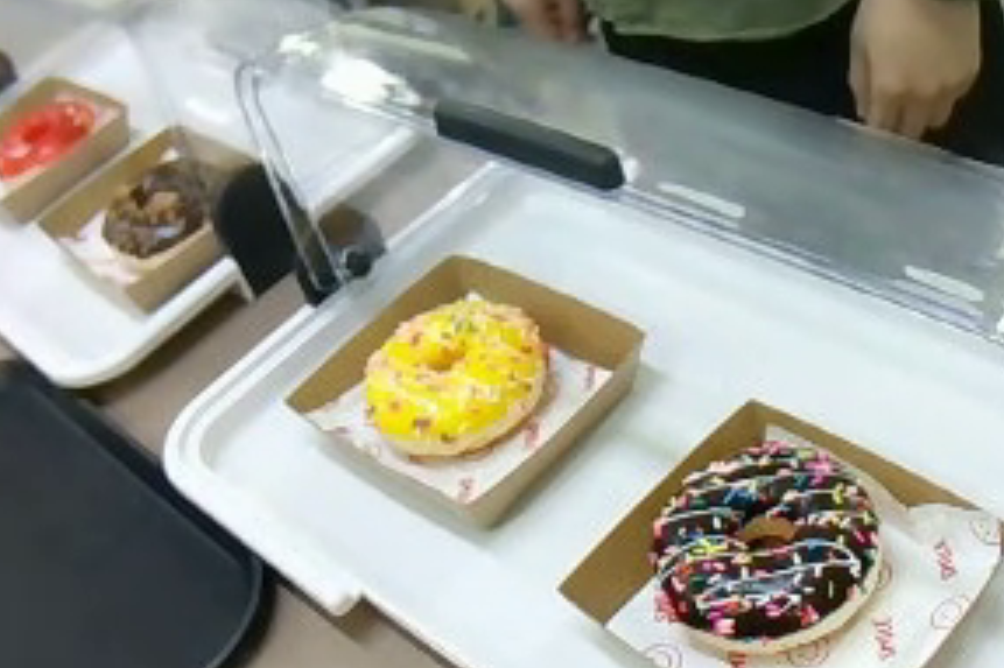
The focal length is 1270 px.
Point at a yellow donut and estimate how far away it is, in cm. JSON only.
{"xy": [460, 375], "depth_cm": 61.1}
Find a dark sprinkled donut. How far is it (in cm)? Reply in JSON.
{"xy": [767, 540], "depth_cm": 50.3}
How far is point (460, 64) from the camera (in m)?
0.532
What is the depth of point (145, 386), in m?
0.717
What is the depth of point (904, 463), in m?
0.563
